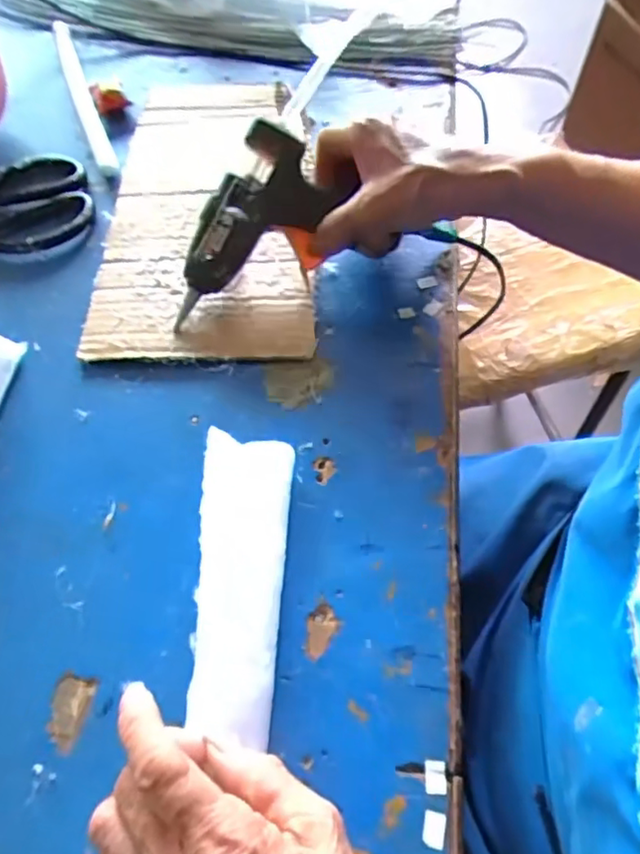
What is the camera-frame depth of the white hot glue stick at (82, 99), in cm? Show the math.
Edge pixels: (54, 21), (112, 178)
Real size across the view ≈ 14.3 cm
Size in the image = √((112 - 54)² + (178 - 21)²) = 167 px
Focal length ≈ 600 px
Distance from the camera = focal length × real size / size in the image = 600 × 14.3 / 167 = 51.4 cm
